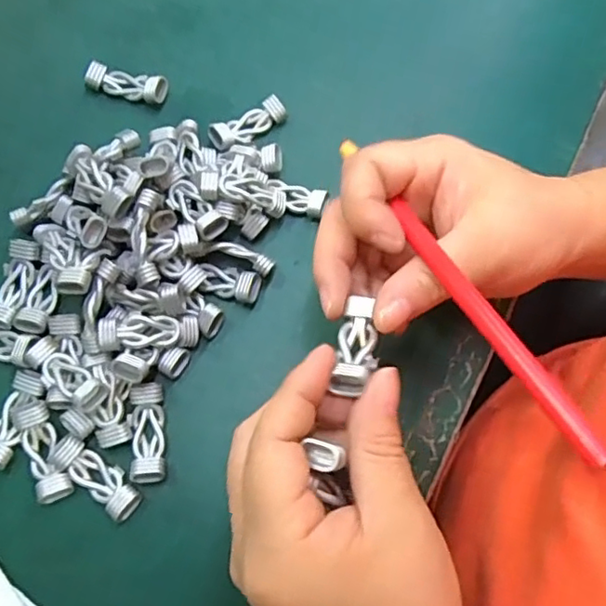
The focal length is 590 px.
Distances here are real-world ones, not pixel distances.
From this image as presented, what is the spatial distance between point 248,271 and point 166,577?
14.8 cm

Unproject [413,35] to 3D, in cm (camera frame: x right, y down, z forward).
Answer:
(6.6, -16.1, 35.6)

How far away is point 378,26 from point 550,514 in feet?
0.93

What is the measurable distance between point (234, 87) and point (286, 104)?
31 millimetres

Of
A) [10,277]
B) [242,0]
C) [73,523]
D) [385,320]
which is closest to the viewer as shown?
[385,320]

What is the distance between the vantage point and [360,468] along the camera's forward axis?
199 mm

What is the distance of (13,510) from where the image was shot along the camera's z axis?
0.27 m

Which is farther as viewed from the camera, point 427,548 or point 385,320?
point 385,320

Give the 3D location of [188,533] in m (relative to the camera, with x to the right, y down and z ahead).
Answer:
(-0.054, 0.108, 0.276)

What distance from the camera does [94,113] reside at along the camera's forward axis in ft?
1.09

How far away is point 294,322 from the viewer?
30.5 cm

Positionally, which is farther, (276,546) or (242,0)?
(242,0)

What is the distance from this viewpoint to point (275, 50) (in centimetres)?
34.4

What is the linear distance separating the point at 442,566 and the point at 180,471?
13.5cm

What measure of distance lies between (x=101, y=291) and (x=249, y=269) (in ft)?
0.23

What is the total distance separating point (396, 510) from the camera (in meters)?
0.19

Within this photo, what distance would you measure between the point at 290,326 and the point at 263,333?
0.048 feet

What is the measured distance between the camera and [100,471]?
27.3 cm

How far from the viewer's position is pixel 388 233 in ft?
0.76

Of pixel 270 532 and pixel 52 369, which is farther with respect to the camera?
pixel 52 369

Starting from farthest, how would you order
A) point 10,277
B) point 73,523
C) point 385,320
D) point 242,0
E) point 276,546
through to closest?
point 242,0
point 10,277
point 73,523
point 385,320
point 276,546

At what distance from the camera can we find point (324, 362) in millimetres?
212

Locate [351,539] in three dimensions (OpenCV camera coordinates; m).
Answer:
(0.015, 0.074, 0.184)
